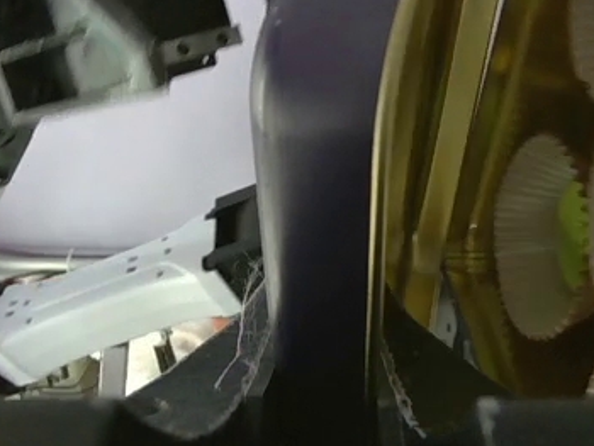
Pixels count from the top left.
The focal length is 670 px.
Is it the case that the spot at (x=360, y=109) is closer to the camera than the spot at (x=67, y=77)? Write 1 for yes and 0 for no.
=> 1
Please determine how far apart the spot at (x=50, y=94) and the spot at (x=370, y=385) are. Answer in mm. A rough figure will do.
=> Approx. 192 millimetres.
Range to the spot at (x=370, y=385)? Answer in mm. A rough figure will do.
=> Approx. 84 millimetres.
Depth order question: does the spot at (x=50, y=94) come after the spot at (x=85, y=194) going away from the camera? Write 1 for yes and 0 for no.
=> 0
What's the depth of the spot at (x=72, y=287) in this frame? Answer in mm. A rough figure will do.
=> Approx. 484 millimetres.
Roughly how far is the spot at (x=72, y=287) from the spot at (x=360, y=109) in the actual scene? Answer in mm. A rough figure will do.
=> Approx. 455 millimetres.
